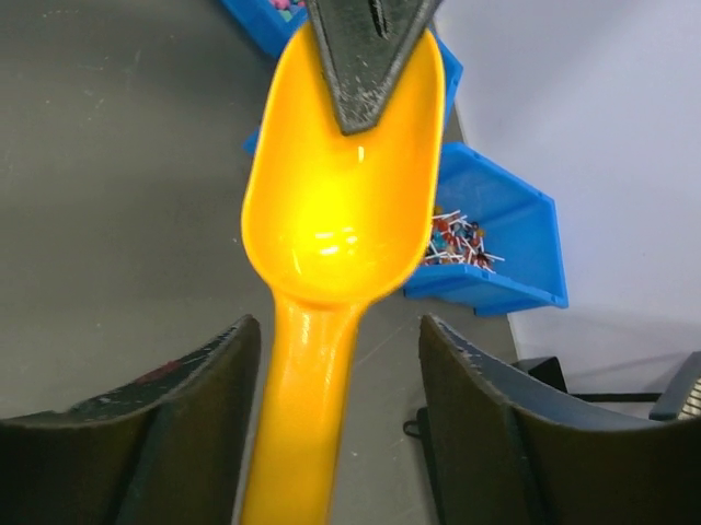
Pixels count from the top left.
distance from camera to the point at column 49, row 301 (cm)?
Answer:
Estimated at 29.7cm.
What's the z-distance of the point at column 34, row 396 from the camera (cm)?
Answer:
Depth: 27.9cm.
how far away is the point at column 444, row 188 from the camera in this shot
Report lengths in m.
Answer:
Somewhere near 0.544m.
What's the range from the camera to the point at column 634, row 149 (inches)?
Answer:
Looks like 21.4in.
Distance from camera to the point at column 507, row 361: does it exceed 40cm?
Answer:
Yes.
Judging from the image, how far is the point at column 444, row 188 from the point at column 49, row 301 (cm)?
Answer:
It comes to 43.0cm.
